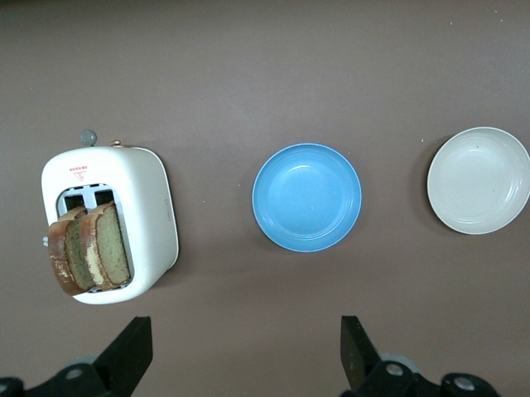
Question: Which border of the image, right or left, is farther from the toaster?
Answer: Right.

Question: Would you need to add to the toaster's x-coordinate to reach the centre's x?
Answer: Yes.

